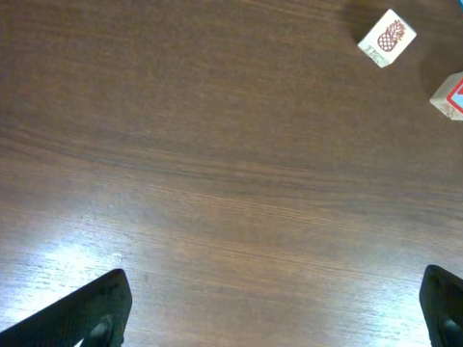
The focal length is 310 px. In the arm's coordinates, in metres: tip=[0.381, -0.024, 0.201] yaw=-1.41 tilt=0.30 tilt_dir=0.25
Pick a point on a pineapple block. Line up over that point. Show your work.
Pineapple block: pixel (391, 35)
Where the gripper would land: (282, 175)
Error right in the picture ≈ 0.084 m
Error up in the picture ≈ 0.121 m
Picture right, in the arm's axes = (cos(yaw), sin(yaw)) = (cos(-1.41), sin(-1.41)) = (0.160, -0.987)
Picture up, in the arm's axes = (-sin(yaw), cos(yaw)) = (0.987, 0.160)
Move = error right × picture right + error up × picture up = 0.084 × (0.160, -0.987) + 0.121 × (0.987, 0.160) = (0.133, -0.064) m
Goal = tip + move = (0.381, -0.024) + (0.133, -0.064) = (0.514, -0.088) m
Distance to move = √(0.133² + (-0.064)²) = 0.148 m
Lined up before moving (within 0.02 m)? 0.148 ≥ 0.02, so no
